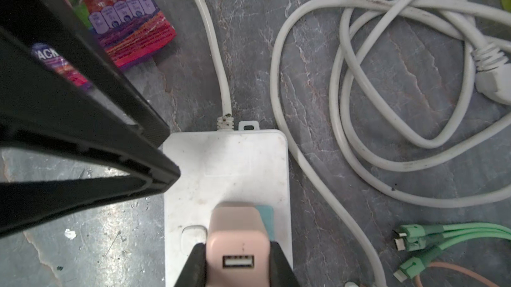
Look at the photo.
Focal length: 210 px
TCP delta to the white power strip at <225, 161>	Left: 0 in, up: 1 in, forward: 2 in.
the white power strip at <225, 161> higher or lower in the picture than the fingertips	Higher.
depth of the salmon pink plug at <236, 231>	3 in.
